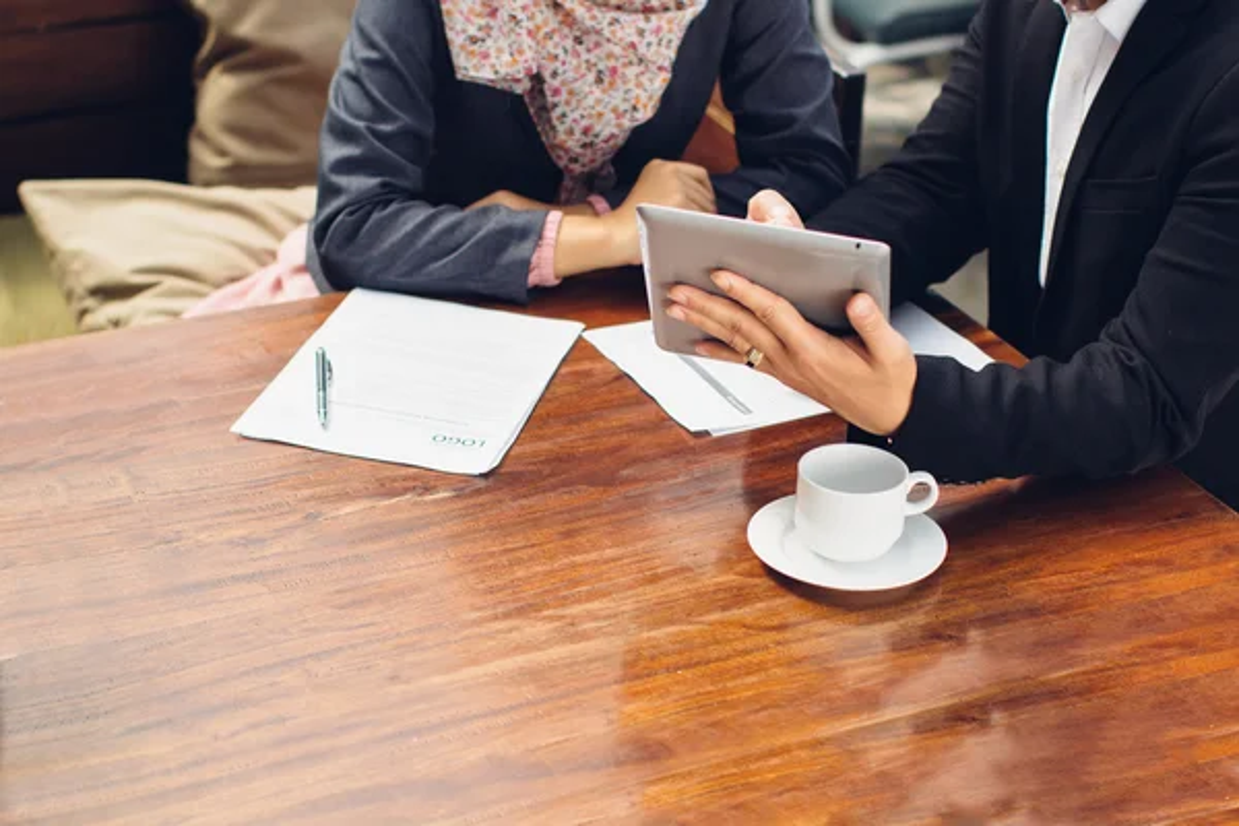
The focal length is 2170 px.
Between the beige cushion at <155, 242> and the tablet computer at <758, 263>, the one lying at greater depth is the beige cushion.
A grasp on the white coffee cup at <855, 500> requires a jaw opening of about 0.09 meters.
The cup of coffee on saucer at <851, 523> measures 0.14 meters across.
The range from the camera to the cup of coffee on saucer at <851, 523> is 1.65 meters.
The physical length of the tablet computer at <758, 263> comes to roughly 0.19 meters.
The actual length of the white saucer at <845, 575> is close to 0.15 meters.
